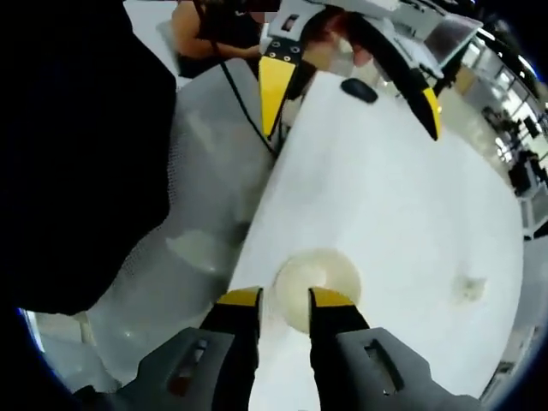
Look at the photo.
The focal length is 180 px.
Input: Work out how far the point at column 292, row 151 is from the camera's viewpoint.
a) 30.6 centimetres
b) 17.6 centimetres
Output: a
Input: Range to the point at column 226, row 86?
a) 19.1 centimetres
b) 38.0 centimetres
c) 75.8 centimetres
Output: a
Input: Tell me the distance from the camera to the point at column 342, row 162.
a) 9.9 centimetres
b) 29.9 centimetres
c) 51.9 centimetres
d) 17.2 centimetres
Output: b
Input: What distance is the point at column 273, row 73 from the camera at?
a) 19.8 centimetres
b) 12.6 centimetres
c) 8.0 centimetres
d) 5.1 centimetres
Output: c
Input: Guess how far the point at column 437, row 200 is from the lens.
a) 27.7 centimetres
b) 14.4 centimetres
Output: a
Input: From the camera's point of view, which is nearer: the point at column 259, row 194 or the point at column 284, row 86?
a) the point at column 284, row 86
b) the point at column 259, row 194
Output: a
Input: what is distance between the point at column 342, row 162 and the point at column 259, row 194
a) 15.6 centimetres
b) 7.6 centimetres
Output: a
